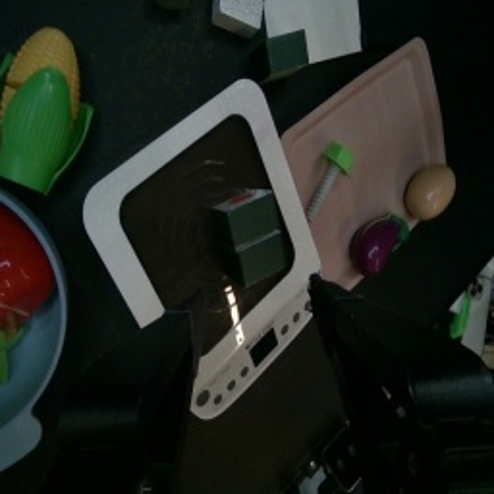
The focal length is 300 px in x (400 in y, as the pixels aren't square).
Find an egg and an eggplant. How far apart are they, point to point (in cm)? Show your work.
Egg: at (431, 188), depth ≈ 32.9 cm
Eggplant: at (379, 244), depth ≈ 30.5 cm
Gap across the image ≈ 8.2 cm
Depth gap = 32.9 − 30.5 = 2.4 cm
Total distance = √(gap across the image² + depth gap²) = √(8.2² + 2.4²) = 8.5 cm
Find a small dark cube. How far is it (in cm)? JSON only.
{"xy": [251, 232], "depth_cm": 21.6}
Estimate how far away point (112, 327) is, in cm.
24.7
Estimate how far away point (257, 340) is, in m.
0.268
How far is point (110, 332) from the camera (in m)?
0.247
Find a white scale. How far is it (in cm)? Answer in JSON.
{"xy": [184, 213], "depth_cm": 23.0}
